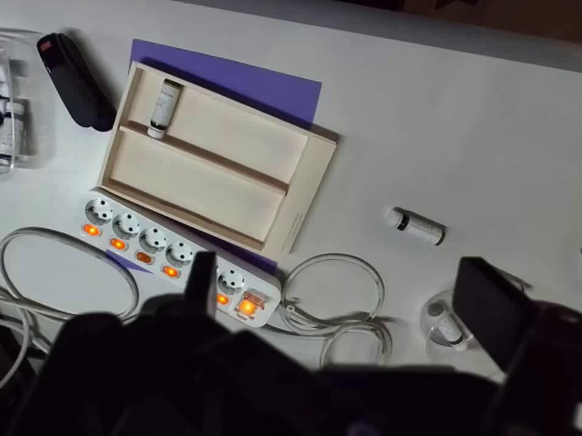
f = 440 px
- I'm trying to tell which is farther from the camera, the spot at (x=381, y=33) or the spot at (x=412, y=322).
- That would be the spot at (x=412, y=322).
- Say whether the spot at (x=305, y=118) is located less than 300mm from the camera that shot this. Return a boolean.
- false
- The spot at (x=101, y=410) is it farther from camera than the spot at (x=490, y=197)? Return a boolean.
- false
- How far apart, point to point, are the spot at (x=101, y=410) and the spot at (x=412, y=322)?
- About 669mm apart.
